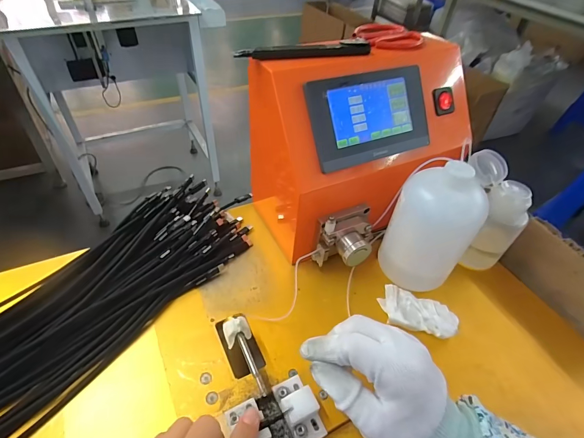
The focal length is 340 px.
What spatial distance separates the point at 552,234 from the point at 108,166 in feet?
5.46

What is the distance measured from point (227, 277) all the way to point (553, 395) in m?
0.33

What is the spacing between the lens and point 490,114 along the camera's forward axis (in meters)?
1.72

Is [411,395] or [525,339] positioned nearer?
[411,395]

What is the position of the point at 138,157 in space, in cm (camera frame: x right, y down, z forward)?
(-72.3, -29.0, 159.2)

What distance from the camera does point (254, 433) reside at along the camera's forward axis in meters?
0.24

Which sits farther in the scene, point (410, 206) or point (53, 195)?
point (53, 195)

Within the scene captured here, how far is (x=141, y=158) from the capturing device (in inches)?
62.98

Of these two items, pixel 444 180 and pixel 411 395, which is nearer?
pixel 411 395

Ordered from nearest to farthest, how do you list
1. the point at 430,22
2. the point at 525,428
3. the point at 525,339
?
the point at 525,428 → the point at 525,339 → the point at 430,22

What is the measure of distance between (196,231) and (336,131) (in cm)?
19.2

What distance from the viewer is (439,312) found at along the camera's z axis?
0.35 m

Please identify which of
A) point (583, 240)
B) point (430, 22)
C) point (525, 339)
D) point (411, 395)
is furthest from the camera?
point (430, 22)

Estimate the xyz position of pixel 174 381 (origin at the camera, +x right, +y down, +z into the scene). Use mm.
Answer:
(-102, 142, 294)

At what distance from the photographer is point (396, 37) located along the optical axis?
0.38 metres

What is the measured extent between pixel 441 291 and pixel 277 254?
19.8cm

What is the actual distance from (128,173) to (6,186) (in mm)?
451

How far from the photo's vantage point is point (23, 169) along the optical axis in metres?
1.38

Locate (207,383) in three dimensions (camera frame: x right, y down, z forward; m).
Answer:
(-0.074, 0.145, 0.298)

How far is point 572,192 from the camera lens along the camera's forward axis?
4.345 feet

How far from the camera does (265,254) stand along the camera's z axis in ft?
1.32

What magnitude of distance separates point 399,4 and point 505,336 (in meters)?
2.36

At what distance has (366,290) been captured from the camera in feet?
1.22
